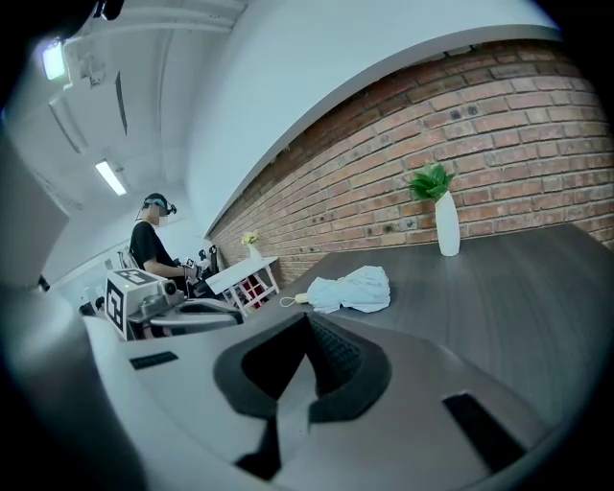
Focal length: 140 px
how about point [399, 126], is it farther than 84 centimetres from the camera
no
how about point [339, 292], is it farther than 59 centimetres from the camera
no
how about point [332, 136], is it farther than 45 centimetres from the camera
yes
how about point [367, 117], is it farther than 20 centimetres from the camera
yes
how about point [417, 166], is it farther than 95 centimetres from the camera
no
